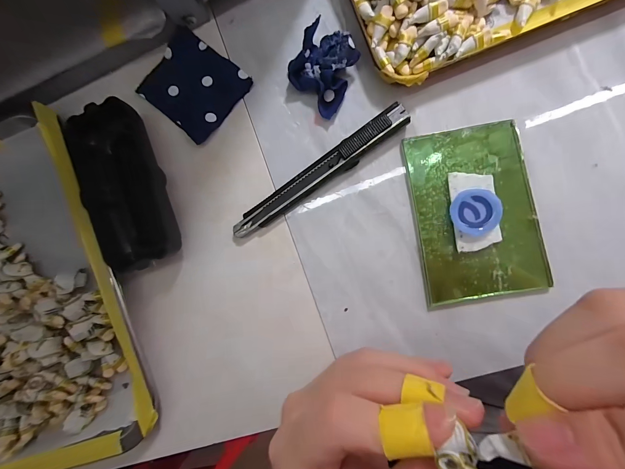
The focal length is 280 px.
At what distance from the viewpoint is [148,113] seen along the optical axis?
0.202 m

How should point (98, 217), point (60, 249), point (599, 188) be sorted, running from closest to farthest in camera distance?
point (599, 188) → point (98, 217) → point (60, 249)

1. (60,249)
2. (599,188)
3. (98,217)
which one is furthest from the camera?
(60,249)

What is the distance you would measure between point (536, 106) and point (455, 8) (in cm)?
7.4

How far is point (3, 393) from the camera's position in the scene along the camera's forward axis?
0.207 m

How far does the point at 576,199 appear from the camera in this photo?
163 millimetres

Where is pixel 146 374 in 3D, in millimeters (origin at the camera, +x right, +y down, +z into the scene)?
(-121, 102, 204)

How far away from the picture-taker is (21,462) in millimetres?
215

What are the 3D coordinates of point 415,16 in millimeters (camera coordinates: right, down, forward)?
(59, -125, 160)

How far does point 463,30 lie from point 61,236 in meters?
0.321

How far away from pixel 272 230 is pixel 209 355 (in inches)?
4.10

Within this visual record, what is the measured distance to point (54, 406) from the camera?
203mm

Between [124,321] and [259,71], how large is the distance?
0.651 ft

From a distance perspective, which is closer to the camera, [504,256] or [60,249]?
[504,256]

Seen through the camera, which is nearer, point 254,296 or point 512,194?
point 512,194

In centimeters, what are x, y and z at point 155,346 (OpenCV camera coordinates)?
(-11.6, 8.2, 20.5)

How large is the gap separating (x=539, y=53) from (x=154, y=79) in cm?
25.4

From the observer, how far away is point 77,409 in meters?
0.209

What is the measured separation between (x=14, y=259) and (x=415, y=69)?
12.65 inches

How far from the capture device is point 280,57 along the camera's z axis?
19.1 cm

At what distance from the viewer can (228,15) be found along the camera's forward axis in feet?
0.646

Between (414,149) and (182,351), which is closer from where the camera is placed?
(414,149)

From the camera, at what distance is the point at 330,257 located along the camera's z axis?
7.43 inches
